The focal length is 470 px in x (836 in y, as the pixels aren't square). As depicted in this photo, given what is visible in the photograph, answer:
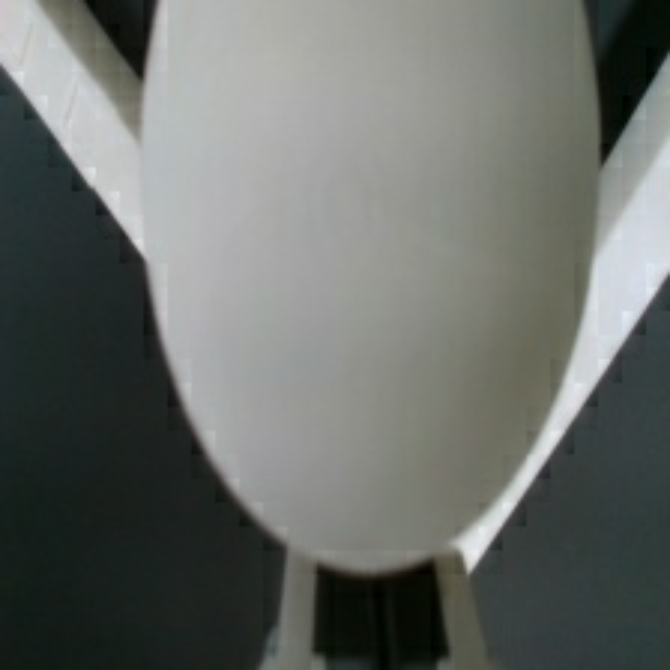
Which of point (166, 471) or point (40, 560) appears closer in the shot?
point (166, 471)

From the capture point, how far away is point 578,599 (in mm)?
222

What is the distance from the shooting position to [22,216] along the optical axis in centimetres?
22.2

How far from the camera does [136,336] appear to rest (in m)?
0.23

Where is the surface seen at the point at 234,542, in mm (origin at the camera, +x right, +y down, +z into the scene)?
(-54, 61, 241)

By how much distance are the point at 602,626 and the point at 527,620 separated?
3.4 cm

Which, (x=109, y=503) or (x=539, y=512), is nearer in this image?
(x=539, y=512)

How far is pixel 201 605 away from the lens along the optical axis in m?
0.25

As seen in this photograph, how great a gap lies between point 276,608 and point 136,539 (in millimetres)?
77

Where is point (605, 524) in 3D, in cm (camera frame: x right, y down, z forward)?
(11.9, 4.9, 21.3)

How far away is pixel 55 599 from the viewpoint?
26.4cm

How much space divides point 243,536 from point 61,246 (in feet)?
0.38

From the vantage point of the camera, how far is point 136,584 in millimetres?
254

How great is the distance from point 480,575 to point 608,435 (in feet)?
0.22

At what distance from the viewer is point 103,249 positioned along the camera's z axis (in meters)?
0.22

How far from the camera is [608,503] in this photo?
0.21 m

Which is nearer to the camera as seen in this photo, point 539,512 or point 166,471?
point 539,512

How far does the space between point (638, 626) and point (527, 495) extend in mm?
65

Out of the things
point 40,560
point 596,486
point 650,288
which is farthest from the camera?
point 40,560

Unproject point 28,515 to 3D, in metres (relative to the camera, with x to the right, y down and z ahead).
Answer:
(-0.168, 0.057, 0.256)

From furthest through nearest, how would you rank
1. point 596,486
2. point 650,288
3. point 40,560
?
point 40,560 → point 596,486 → point 650,288

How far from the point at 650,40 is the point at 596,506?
111 mm

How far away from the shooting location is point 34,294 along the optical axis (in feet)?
0.75
